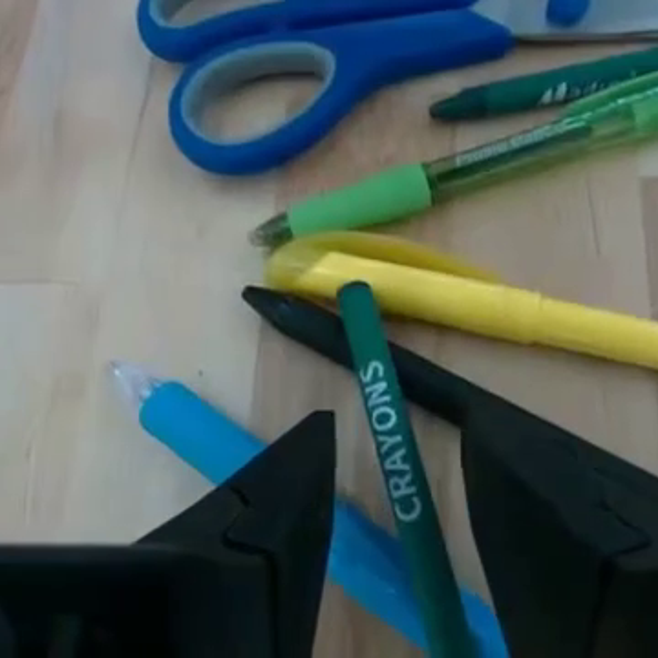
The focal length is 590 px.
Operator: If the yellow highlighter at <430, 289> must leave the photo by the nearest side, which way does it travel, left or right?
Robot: Right.
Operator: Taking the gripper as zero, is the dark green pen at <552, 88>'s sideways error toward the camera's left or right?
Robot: Right.
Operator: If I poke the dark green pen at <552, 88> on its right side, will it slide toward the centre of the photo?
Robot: Yes.
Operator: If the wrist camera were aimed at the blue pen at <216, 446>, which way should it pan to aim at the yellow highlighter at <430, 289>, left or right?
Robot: Right.
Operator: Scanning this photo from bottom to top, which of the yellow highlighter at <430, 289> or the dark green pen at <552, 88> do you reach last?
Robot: The dark green pen.
